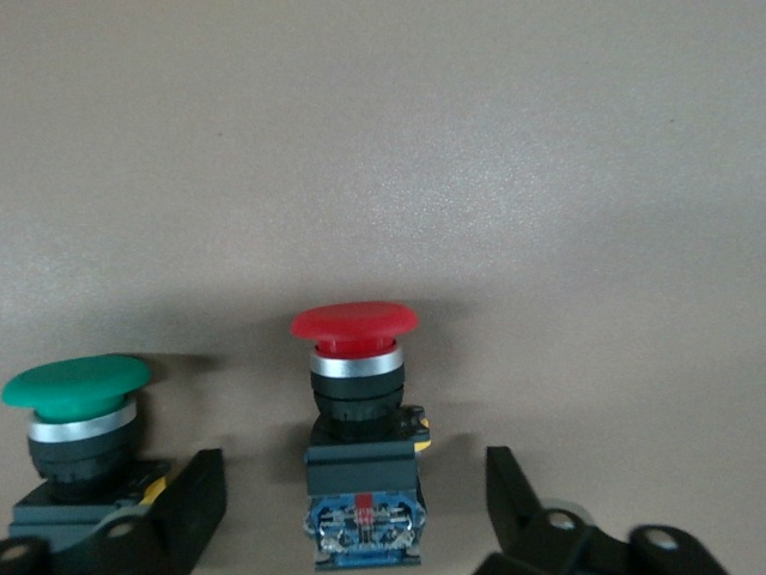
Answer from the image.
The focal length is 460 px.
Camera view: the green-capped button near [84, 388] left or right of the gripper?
left

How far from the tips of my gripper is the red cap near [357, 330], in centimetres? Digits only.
5.4

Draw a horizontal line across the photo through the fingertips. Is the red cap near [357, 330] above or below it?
above

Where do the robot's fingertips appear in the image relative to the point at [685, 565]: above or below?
above

